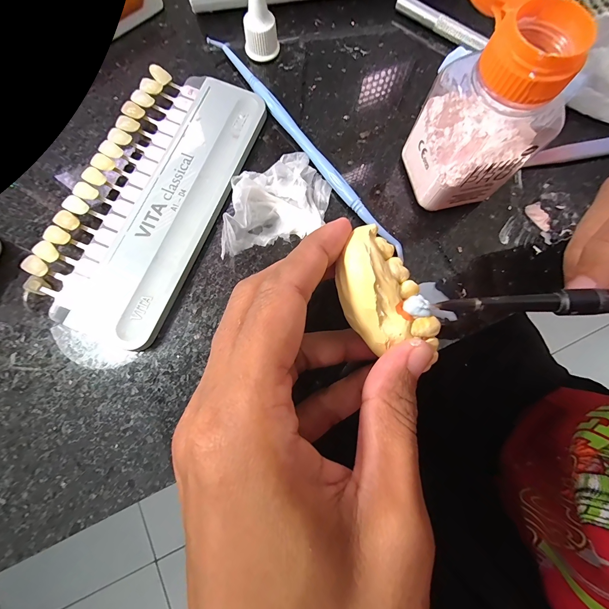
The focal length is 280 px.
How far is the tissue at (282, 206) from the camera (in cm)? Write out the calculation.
Endpoints: (222, 218), (331, 188)
True span ≈ 5.5 cm
Span in the image = √((331 − 222)² + (218 − 188)²) = 113 px
Distance from the camera = focal length × true span ÷ span in the image = 280 × 5.5 ÷ 113 = 13.6 cm
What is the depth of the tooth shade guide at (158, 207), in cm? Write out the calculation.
Endpoints: (207, 76), (76, 331)
True span ≈ 14.5 cm
Span in the image = √((207 − 76)² + (331 − 76)²) = 287 px
Distance from the camera = focal length × true span ÷ span in the image = 280 × 14.5 ÷ 287 = 14.1 cm
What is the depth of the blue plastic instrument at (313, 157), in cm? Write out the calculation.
Endpoints: (216, 40), (401, 258)
True span ≈ 15.5 cm
Span in the image = √((401 − 216)² + (258 − 40)²) = 286 px
Distance from the camera = focal length × true span ÷ span in the image = 280 × 15.5 ÷ 286 = 15.2 cm
